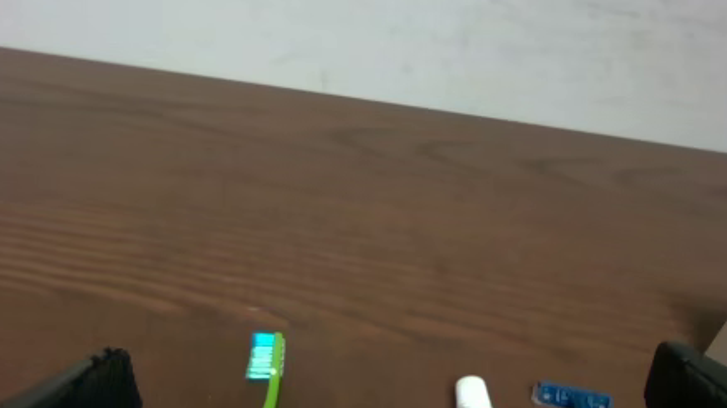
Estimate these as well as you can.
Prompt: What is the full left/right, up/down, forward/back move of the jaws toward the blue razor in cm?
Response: Looks like 11.6 cm to the right, 16.6 cm down and 14.0 cm forward.

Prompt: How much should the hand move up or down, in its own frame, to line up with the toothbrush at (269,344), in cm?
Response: The up/down offset of the toothbrush at (269,344) from the tool axis, in the gripper frame, is 13.9 cm down.

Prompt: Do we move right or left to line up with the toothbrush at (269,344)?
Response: Left, judging by the image.

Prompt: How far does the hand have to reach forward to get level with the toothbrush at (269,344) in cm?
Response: 15.6 cm from the fingertips.

